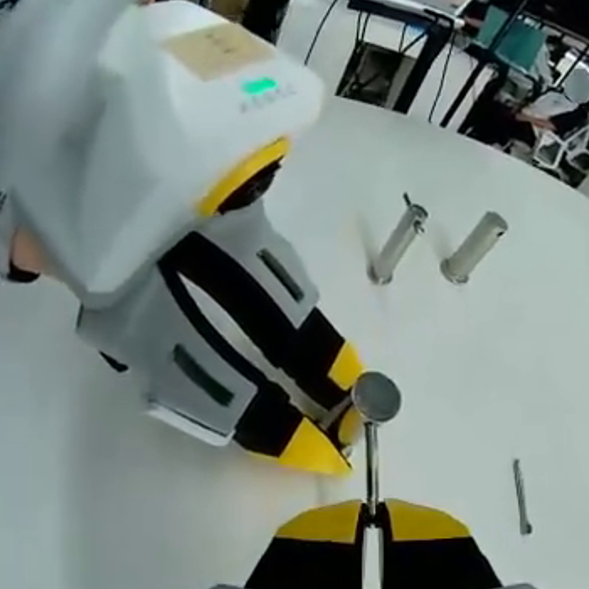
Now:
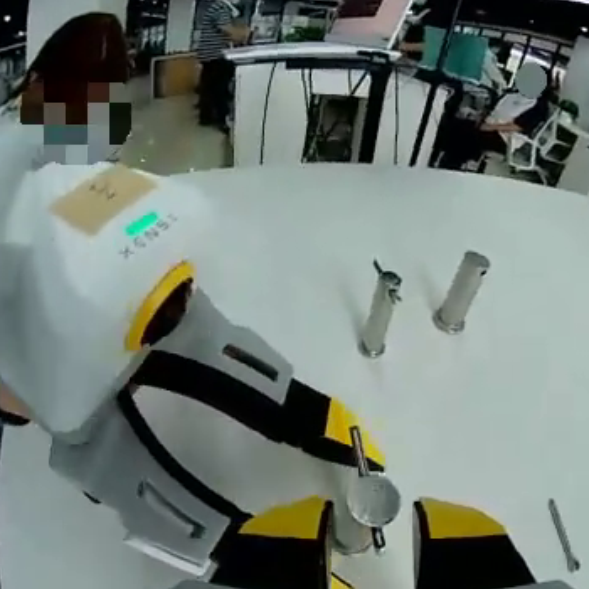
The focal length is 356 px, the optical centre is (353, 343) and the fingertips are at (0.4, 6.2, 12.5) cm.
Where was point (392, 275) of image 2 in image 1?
[420, 208]
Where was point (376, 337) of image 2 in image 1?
[386, 265]
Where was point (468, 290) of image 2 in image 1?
[482, 246]
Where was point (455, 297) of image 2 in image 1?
[467, 249]
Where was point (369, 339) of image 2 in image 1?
[380, 266]
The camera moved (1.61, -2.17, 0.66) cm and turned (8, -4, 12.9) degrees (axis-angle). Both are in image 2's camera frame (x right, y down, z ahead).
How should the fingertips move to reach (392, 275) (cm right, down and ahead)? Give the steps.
In image 1: (420, 208)
Lens distortion: too large to triangulate
Depth ≈ 20.7 cm
Right of the camera ≈ 2.4 cm
Down from the camera ≈ -4.1 cm
From the fingertips = (right, down, depth) - fingertips = (2.4, -4.1, 20.7) - (0.4, 6.2, 12.5) = (2.0, -10.3, 8.2) cm
If I closed now, would that point be between the fingertips? no
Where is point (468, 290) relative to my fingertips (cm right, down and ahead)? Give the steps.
In image 1: (482, 246)
Lens distortion: too large to triangulate
Depth ≈ 24.6 cm
Right of the camera ≈ 8.4 cm
Down from the camera ≈ -3.9 cm
From the fingertips = (right, down, depth) - fingertips = (8.4, -3.9, 24.6) - (0.4, 6.2, 12.5) = (8.0, -10.1, 12.1) cm
If I closed now, would that point be between the fingertips? no
